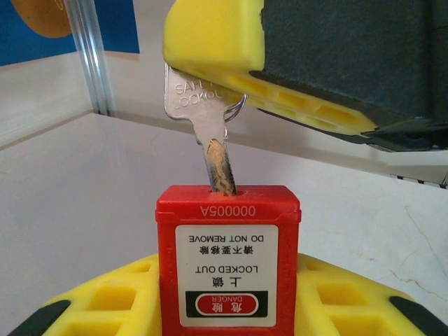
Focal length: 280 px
1. By what amount is the spot at (105, 53) deeper than the spot at (163, 45)?
The spot at (105, 53) sits 53.4 centimeters further back.
2. Find the depth of the key at (210, 133).
I'd estimate 8.0 centimeters.
3. What's the camera's distance to the red padlock at (227, 266)?
7.3 centimeters from the camera.
4. Which one is less deep in the scene, the spot at (154, 202) or the spot at (194, 172)?
Looks like the spot at (154, 202).
5. Give the 3D distance separating the key at (210, 133) and the red padlock at (227, 266).
3.7 centimeters or so.
6. Which sits further from the lens, the spot at (64, 131) or the spot at (131, 173)?
It would be the spot at (64, 131).
7. How far apart, point to point, are the spot at (64, 131) and the spot at (163, 45)?
They're about 55.4 centimeters apart.
